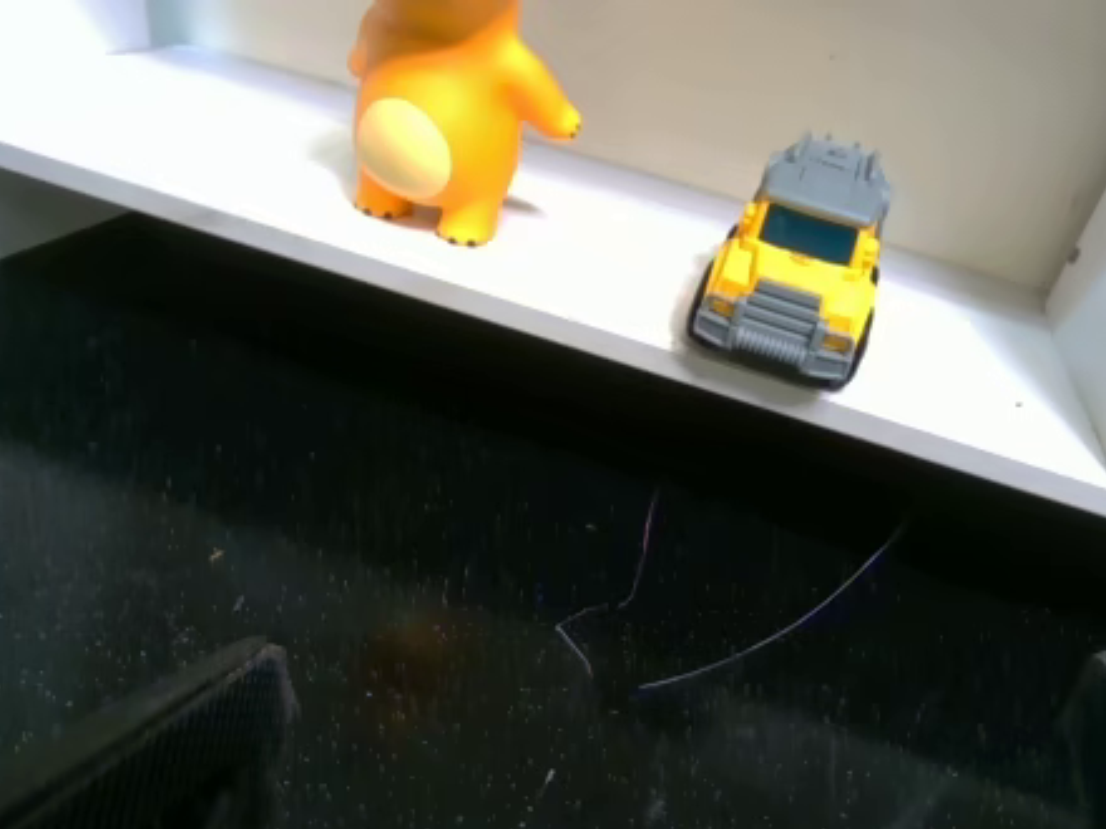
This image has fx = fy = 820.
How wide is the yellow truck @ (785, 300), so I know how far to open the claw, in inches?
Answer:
around 2.0 inches
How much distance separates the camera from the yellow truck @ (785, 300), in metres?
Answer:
around 0.266 metres
